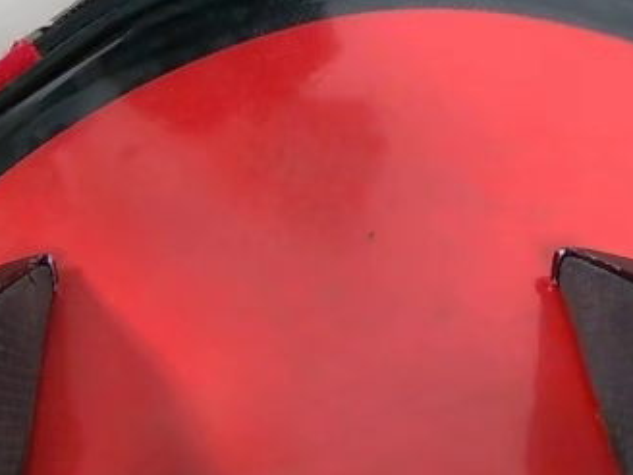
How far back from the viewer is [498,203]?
116 mm

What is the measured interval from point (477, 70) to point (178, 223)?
56mm

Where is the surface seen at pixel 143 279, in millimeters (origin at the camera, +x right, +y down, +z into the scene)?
(-25, 6, 105)

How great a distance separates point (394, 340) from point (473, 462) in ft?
0.06

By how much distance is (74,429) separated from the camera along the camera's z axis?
9.4cm

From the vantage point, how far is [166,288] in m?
0.10

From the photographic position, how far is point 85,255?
106 millimetres

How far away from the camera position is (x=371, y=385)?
10.2cm

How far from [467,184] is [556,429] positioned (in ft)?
0.12

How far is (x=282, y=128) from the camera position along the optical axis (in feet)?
0.39

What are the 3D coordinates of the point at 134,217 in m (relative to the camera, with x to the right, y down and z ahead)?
(-0.027, -0.003, 0.110)

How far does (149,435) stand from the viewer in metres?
0.10

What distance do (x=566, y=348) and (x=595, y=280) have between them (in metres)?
0.01

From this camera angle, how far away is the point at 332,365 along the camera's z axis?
0.10m
